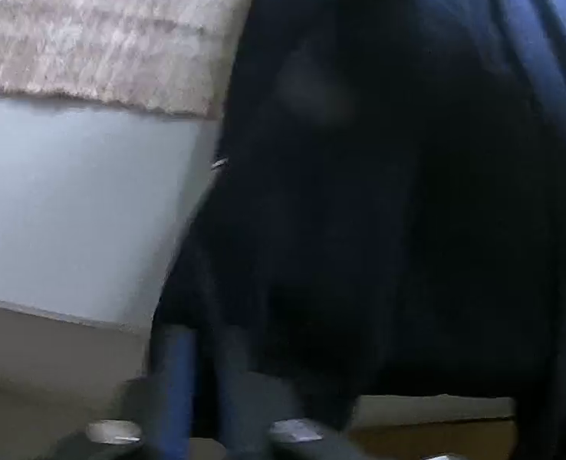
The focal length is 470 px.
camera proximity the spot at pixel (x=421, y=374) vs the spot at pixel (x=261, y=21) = the spot at pixel (x=421, y=374)
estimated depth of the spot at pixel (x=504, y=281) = 15.7 cm
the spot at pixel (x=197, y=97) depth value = 15.9 cm
